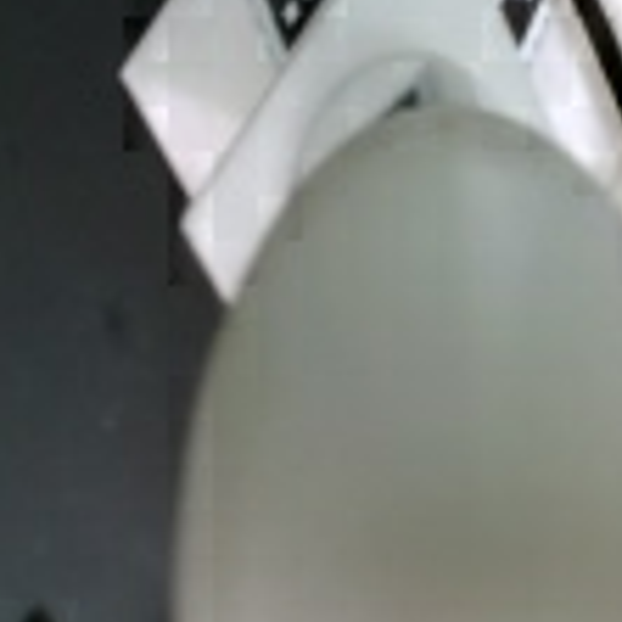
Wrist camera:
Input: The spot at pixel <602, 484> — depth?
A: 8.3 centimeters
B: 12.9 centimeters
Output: A: 8.3 centimeters
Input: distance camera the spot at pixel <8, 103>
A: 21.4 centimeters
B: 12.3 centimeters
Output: A: 21.4 centimeters
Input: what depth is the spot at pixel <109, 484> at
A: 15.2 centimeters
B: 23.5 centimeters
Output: B: 23.5 centimeters
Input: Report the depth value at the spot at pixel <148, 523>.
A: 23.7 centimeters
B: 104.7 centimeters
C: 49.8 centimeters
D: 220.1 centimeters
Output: A: 23.7 centimeters
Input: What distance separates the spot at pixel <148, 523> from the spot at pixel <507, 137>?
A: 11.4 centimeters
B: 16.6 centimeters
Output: B: 16.6 centimeters
